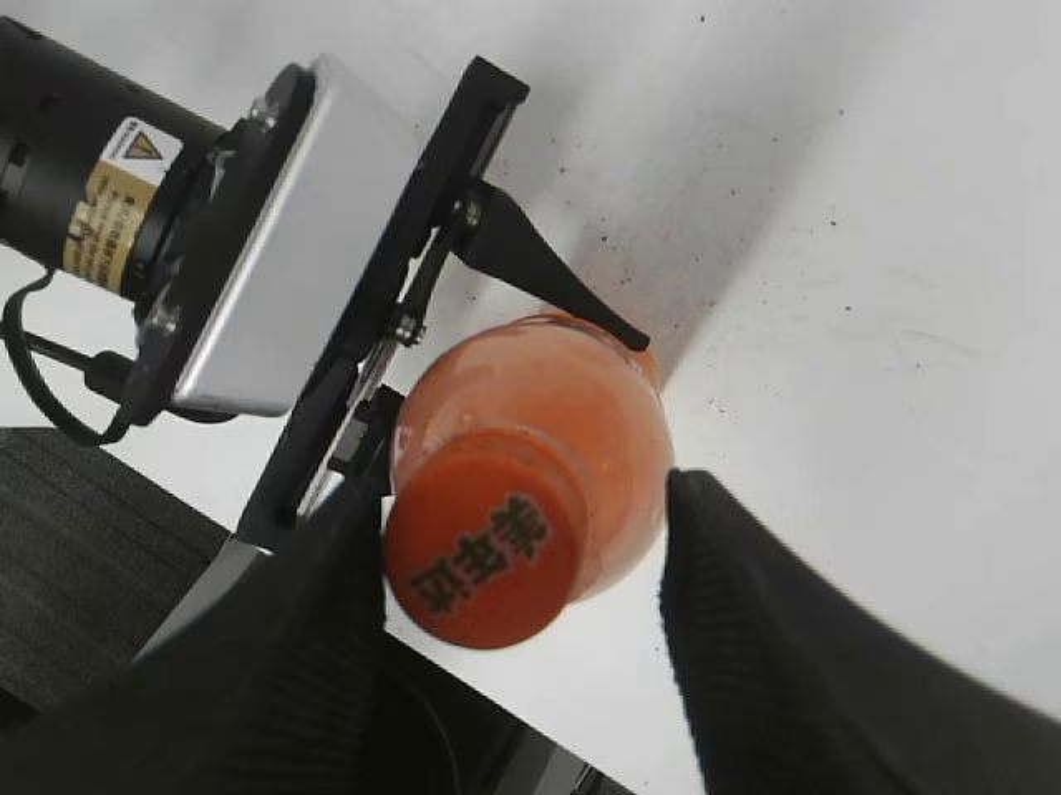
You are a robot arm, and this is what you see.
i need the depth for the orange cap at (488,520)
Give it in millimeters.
Roughly 113mm.
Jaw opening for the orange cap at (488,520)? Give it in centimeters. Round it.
Roughly 3cm.
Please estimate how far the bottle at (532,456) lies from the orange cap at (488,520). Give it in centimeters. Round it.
Roughly 1cm.
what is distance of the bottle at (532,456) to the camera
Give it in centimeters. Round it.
Roughly 12cm.
